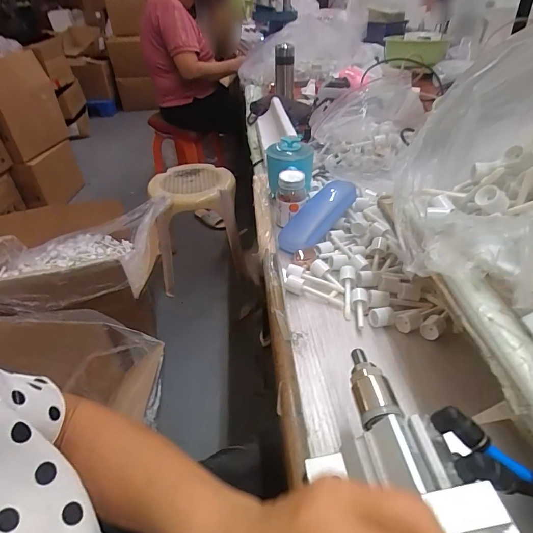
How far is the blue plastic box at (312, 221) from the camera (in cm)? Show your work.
Endpoints: (348, 182), (286, 252)
True size ≈ 14.2 cm
Size in pixels = √((348 − 286)² + (252 − 182)²) = 94 px
Focal length ≈ 360 px
Distance = focal length × true size ÷ size in pixels = 360 × 14.2 ÷ 94 = 54.4 cm
